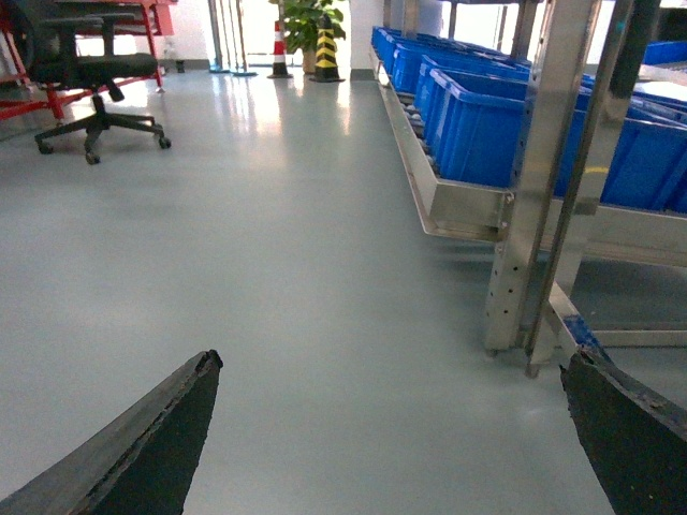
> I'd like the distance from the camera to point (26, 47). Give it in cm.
Approx. 196.9 centimeters.
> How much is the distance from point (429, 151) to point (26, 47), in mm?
Approx. 2078 millimeters.
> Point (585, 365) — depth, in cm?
Approx. 9.0 centimeters.
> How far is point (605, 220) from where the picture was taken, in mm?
Approx. 819 millimeters.
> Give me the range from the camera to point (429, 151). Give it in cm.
Approx. 96.9 centimeters.
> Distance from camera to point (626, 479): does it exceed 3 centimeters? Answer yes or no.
Yes.
